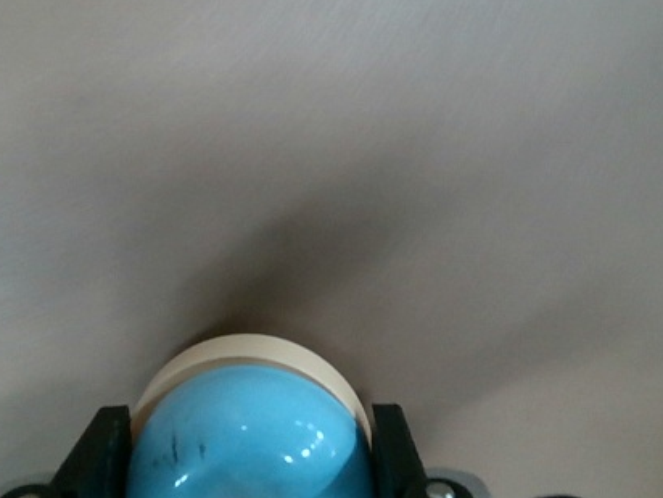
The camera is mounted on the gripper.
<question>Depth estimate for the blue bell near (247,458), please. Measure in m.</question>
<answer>0.127 metres</answer>
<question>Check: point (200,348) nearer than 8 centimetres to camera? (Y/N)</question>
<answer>N</answer>
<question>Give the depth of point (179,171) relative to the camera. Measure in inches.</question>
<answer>6.1 inches</answer>
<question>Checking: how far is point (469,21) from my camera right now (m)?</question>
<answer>0.147 metres</answer>
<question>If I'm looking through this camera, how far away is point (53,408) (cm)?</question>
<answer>17.0 centimetres</answer>
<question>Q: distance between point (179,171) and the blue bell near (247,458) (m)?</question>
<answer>0.070 metres</answer>
